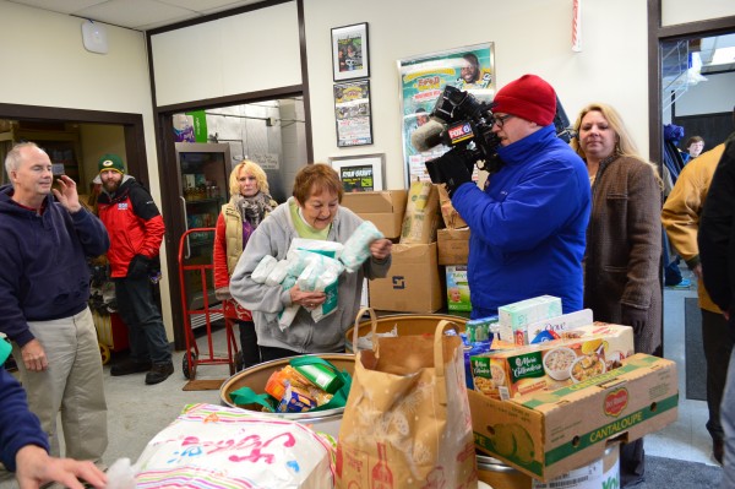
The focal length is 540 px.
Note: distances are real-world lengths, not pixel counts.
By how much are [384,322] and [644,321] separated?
114 cm

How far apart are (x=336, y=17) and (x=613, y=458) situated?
3.37 meters

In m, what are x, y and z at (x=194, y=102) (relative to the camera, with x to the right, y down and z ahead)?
(-1.43, -1.17, 4.44)

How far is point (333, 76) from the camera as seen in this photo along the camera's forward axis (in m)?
3.73

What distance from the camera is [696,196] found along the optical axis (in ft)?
7.79

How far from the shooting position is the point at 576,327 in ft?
3.94

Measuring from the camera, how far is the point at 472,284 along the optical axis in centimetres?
177

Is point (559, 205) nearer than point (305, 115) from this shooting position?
Yes

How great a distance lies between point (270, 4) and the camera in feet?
12.9

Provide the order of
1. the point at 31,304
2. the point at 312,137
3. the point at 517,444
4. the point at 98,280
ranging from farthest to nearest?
the point at 98,280, the point at 312,137, the point at 31,304, the point at 517,444

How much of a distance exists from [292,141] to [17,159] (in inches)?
168

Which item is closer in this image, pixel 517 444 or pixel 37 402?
pixel 517 444

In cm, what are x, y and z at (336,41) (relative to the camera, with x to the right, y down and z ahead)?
(-21, -139, 368)

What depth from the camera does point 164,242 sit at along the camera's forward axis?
4.80 metres

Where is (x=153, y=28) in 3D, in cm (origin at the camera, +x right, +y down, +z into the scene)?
(-181, -182, 454)

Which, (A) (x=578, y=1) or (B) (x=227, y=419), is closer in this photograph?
(B) (x=227, y=419)

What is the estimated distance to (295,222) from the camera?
192cm

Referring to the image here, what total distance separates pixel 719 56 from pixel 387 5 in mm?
6631

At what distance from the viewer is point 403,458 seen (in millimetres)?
851

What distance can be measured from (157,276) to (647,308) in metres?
3.50

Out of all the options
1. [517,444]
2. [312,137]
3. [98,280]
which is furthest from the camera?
[98,280]

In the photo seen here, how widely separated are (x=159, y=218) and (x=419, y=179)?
2.09 metres

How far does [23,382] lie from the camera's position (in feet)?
8.29
